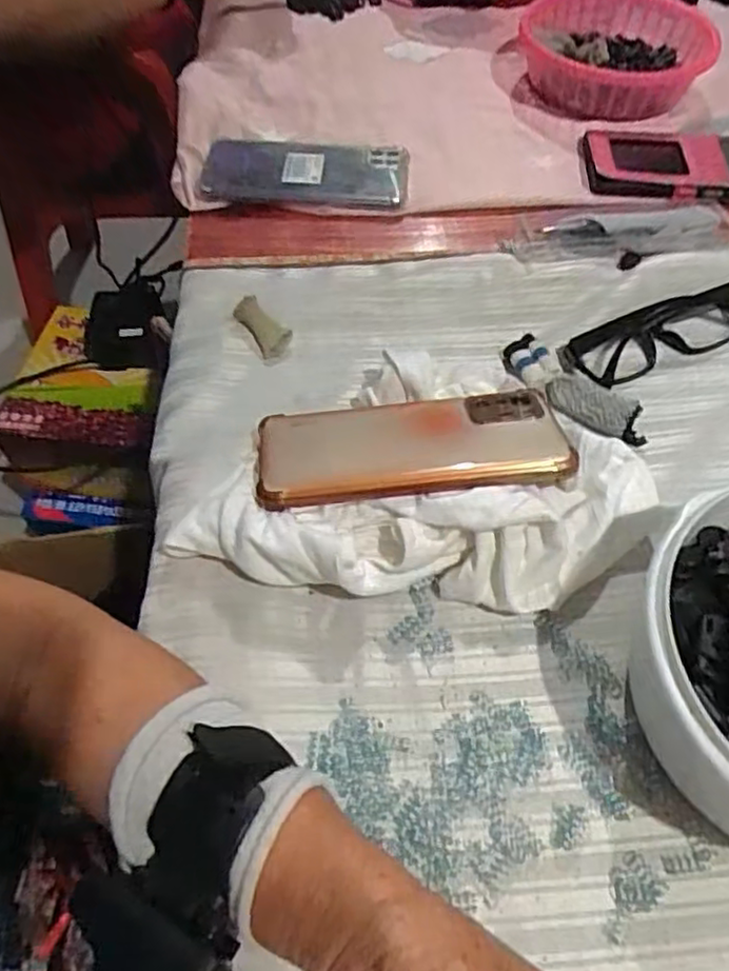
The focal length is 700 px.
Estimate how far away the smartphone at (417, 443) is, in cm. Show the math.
Opposite edges: (257, 467), (567, 437)
Real size across the view ≈ 16.9 cm
Size in pixels = √((567 - 257)² + (467 - 437)²) = 311 px
Distance = focal length × real size / size in pixels = 700 × 16.9 / 311 = 38.0 cm
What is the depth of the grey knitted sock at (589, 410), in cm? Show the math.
Opposite edges: (545, 393), (645, 438)
Real size across the view ≈ 6.6 cm
Size in pixels = √((645 - 545)² + (438 - 393)²) = 110 px
Distance = focal length × real size / size in pixels = 700 × 6.6 / 110 = 42.0 cm
